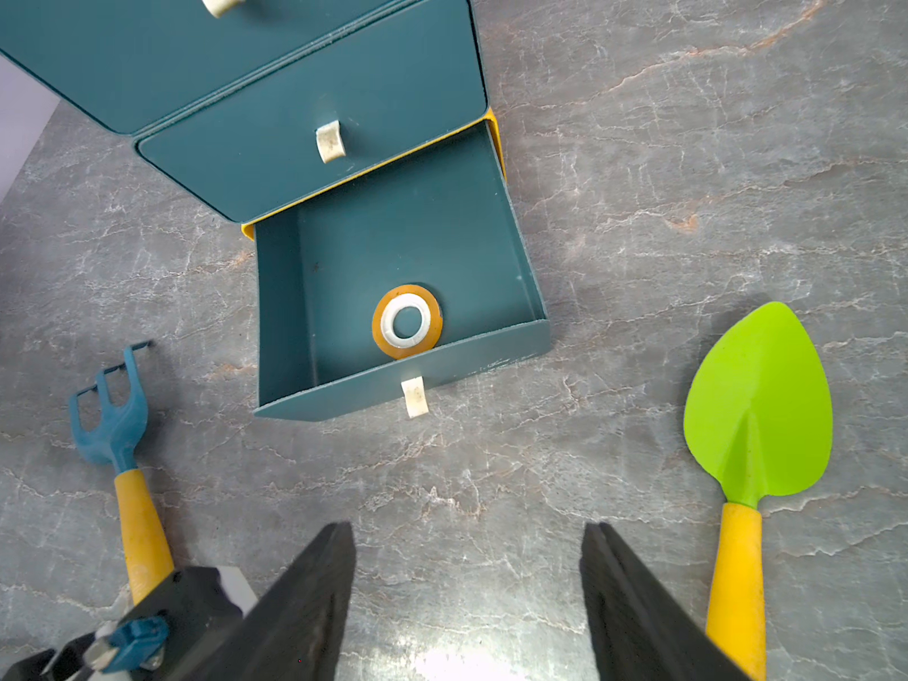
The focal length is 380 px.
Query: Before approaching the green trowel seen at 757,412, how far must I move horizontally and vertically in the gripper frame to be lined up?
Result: It's 17 cm to the right and 5 cm down in the gripper's frame.
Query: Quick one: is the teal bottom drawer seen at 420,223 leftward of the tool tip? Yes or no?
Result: yes
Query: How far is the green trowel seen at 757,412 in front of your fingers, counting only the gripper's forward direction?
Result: Roughly 12 cm.
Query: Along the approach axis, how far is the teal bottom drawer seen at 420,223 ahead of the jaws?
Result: Estimated 26 cm.
